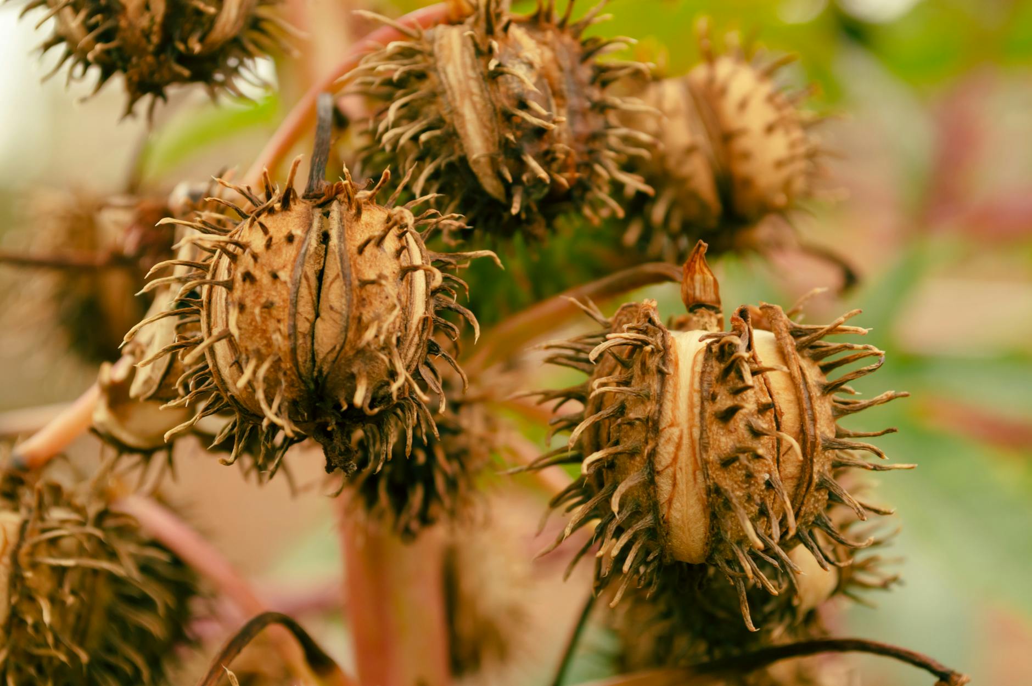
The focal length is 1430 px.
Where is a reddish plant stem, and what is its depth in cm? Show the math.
Pixel: (211, 568)
Edge pixels: (130, 494), (345, 682)
Span in pixels = sqrt((345 - 130)**2 + (682 - 494)**2) = 286 px
Real span ~ 2.4 cm
Depth = focal length * real span / span in pixels = 1430 * 2.4 / 286 = 12.0 cm
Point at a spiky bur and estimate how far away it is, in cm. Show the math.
Pixel: (711, 439)
Edge pixels: (534, 464), (900, 393)
Span in pixels = sqrt((900 - 534)**2 + (464 - 393)**2) = 373 px
Real span ~ 2.4 cm
Depth = focal length * real span / span in pixels = 1430 * 2.4 / 373 = 9.2 cm
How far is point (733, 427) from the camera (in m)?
0.092
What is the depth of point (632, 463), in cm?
9.4
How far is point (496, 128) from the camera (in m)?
0.101
